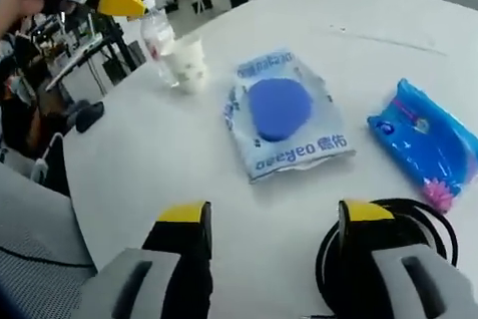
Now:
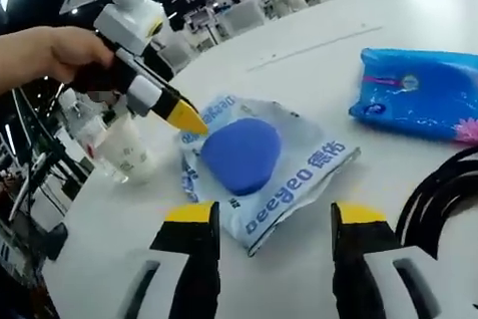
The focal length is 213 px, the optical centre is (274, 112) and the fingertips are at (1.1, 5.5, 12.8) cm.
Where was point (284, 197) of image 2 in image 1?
[290, 157]
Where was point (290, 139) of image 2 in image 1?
[316, 116]
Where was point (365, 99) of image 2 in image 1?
[384, 116]
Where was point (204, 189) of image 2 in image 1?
[240, 121]
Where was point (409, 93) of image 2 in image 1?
[416, 132]
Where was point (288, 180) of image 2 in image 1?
[298, 146]
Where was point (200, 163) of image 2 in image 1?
[245, 99]
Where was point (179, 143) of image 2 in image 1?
[234, 75]
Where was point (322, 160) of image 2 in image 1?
[327, 145]
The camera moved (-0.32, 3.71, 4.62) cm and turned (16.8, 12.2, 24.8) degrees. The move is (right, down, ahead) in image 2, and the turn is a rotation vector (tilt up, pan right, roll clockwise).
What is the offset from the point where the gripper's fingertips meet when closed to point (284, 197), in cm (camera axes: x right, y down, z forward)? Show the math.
Match in image 1: (290, 157)
Lens distortion: too large to triangulate
Depth ≈ 12.2 cm
Right of the camera ≈ 0.6 cm
Down from the camera ≈ 5.2 cm
From the fingertips = (right, down, depth) − fingertips = (0.6, 5.2, 12.2) − (1.1, 5.5, 12.8) = (-0.5, -0.3, -0.6) cm
Between the fingers? yes
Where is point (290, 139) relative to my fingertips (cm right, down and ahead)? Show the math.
Match in image 1: (316, 116)
Lens distortion: small
Corrected for the turn = (316, 116) rotated by (-16.8, -12.2, -24.8) degrees = (283, 169)
Shift in y = 169 − 139 = 30 px
Pixels from centre = 169 − 112 = 57 px
Depth = (focal length × move down − pixels from centre × move ahead) / shift = (213 × 3.71 − 57 × 4.62) / 30 = (790.23 − 263.34) / 30 = 526.89 / 30 = 17.6 cm
Right of the camera = (x − centre x) × depth / focal length = (290 − 274) × 17.6 / 213 = 1.3 cm
Down from the camera = (y − centre y) × depth / focal length = (139 − 112) × 17.6 / 213 = 2.2 cm
From the fingertips = (right, down, depth) − fingertips = (1.3, 2.2, 17.6) − (1.1, 5.5, 12.8) = (0.2, -3.3, 4.8) cm
Between the fingers? no
